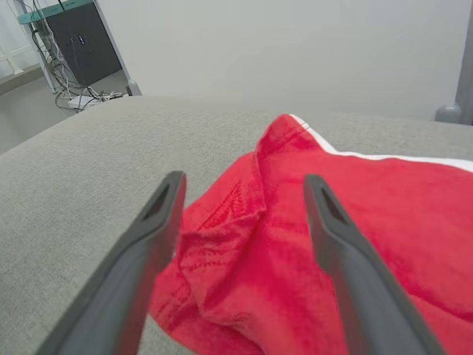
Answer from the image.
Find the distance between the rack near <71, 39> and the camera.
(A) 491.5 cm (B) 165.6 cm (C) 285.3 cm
(B)
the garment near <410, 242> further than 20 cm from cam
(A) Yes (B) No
(B)
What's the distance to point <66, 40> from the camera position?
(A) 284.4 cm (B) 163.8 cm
(B)
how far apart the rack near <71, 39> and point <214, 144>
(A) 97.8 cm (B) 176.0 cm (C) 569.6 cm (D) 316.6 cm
(B)
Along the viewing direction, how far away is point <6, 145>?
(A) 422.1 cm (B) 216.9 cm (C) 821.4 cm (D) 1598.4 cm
(B)
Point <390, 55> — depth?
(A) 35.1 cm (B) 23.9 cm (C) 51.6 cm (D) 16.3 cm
(C)
